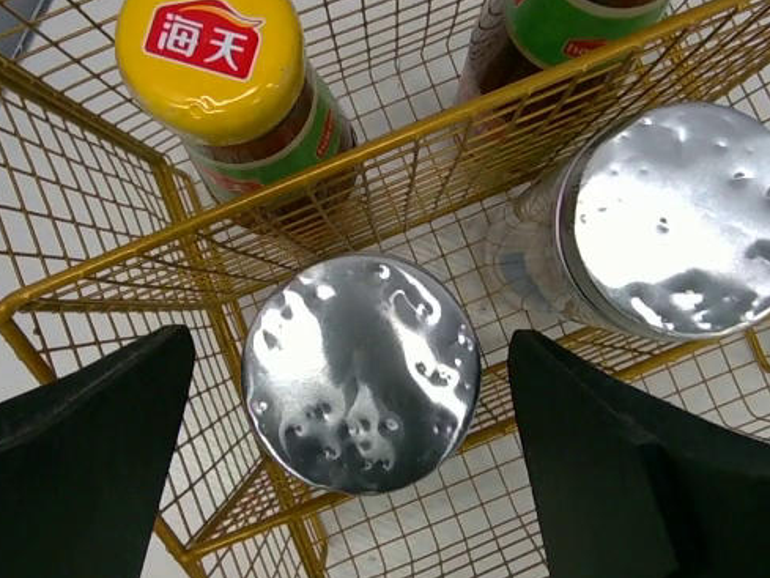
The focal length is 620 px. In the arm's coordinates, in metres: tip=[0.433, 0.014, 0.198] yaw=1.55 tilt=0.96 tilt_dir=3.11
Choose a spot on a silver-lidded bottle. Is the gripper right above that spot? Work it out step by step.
Silver-lidded bottle: pixel (361, 374)
Where the gripper would land: (350, 339)
Error right in the image ≈ 0.003 m
Error up in the image ≈ -0.008 m
Image right, in the arm's axes = (cos(yaw), sin(yaw)) = (cos(1.55), sin(1.55)) = (0.021, 1.000)
Image up, in the arm's axes = (-sin(yaw), cos(yaw)) = (-1.000, 0.021)
Move = error right × image right + error up × image up = 0.003 × (0.021, 1.000) + (-0.008) × (-1.000, 0.021) = (0.008, 0.003) m
New position = tip + move = (0.433, 0.014) + (0.008, 0.003) = (0.441, 0.017) m
Length of the move = √(0.008² + 0.003²) = 0.009 m
Lined up (within 0.02 m)? 0.009 < 0.02, so yes
